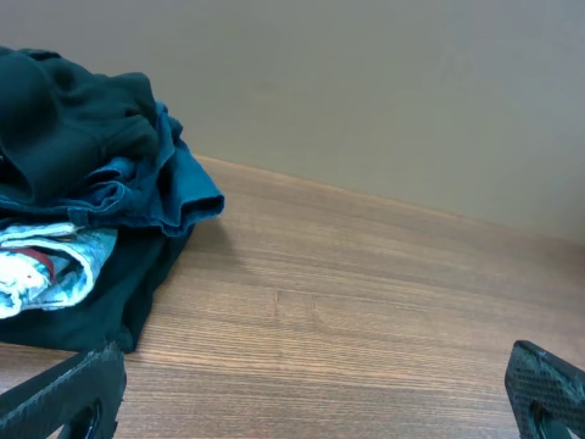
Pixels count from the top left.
farther one between the spot at pixel 148,193 and the spot at pixel 473,332: The spot at pixel 473,332.
camera distance the spot at pixel 513,46 minus the spot at pixel 237,234: 8.9 centimeters.
the spot at pixel 439,27 camera distance: 52.4 centimeters.
the spot at pixel 473,332 to the spot at pixel 237,234 dist: 28.3 centimeters.
measured depth of the spot at pixel 401,57: 54.5 centimeters.
camera range to the spot at pixel 299,55: 53.7 centimeters.
